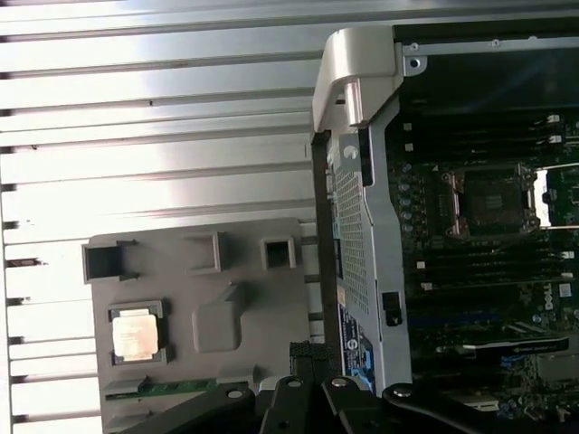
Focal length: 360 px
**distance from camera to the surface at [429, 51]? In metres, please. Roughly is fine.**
0.21m

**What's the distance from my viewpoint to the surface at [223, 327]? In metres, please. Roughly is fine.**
0.23m

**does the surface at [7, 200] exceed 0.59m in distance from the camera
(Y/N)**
N

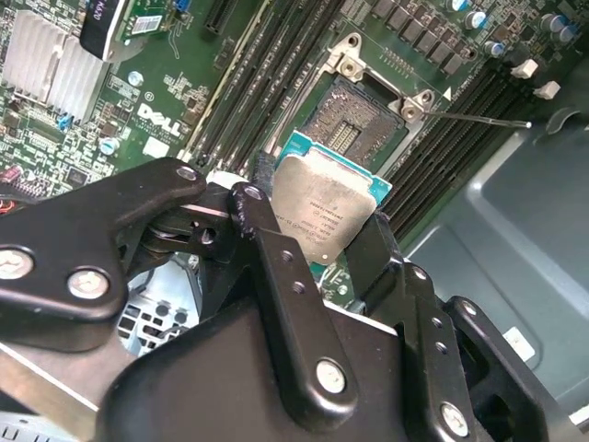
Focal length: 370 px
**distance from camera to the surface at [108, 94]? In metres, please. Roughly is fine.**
0.21m

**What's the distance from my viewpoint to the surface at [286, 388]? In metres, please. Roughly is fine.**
0.06m

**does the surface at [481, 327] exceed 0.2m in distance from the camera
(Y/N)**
N

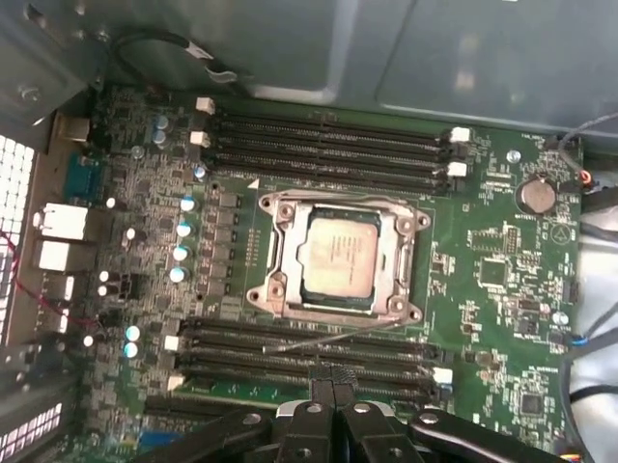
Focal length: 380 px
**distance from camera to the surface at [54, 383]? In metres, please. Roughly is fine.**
0.21m

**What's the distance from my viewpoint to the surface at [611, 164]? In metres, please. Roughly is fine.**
0.25m

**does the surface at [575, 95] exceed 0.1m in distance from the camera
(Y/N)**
Y

